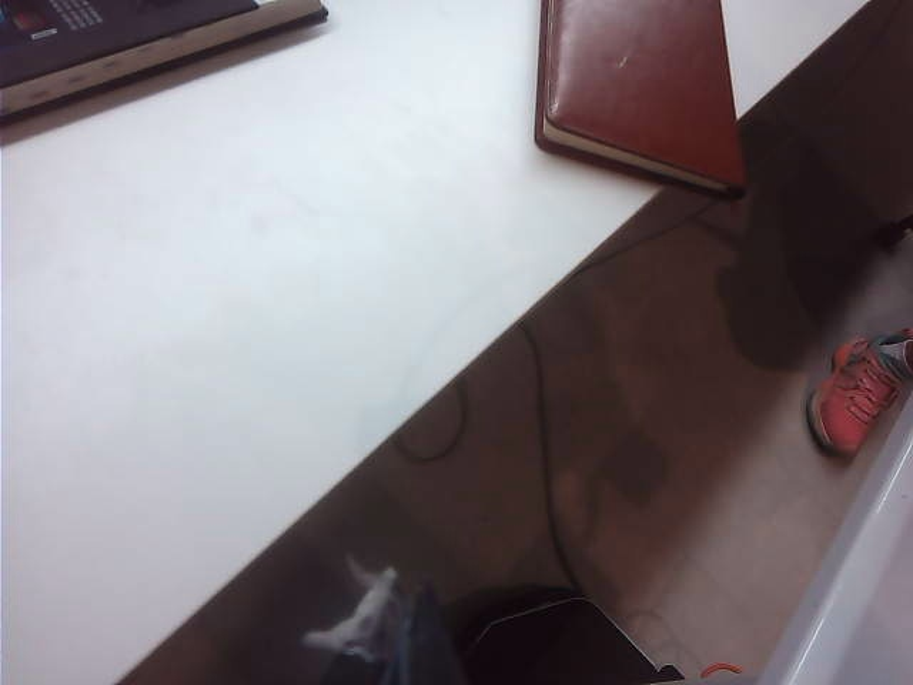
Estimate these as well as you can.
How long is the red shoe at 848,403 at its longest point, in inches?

Approximately 8.0in.

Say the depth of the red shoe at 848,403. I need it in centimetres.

Approximately 129.0cm.

